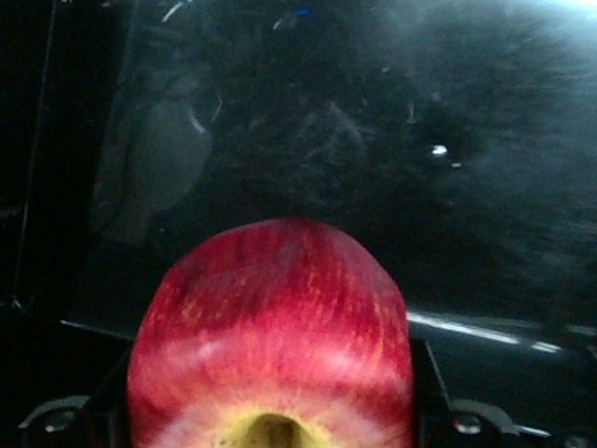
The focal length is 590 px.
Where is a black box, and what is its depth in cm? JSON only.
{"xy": [465, 96], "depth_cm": 21.8}
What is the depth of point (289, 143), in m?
0.224
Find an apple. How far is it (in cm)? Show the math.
Position in the image: (271, 362)
Edges: (128, 369), (412, 369)
Size in the image = 412 - 128 = 284 px
Real size ≈ 6.2 cm
Distance from the camera = focal length · real size / size in the image = 590 · 6.2 / 284 = 12.9 cm
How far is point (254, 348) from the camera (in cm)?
12.0
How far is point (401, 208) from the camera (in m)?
0.230
